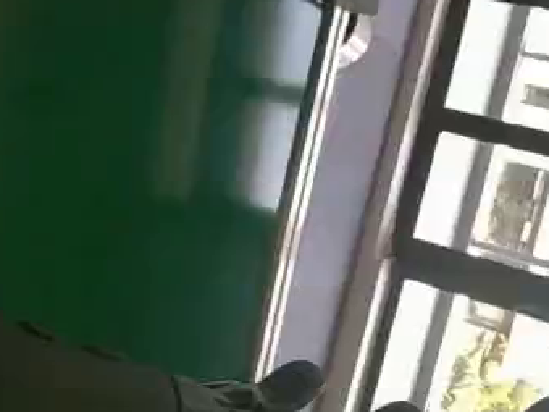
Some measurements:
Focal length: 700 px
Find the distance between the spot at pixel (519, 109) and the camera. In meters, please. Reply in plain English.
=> About 2.53 m.
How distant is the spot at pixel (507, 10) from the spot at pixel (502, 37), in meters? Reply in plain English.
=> About 0.11 m, straight-line.
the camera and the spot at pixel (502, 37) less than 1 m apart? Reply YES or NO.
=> NO.
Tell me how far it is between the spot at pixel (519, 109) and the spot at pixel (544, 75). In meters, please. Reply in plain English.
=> That's roughly 0.16 m.
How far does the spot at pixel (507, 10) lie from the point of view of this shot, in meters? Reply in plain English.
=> It's 2.58 m away.
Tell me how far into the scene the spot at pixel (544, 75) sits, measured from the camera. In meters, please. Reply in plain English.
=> 2.49 m.
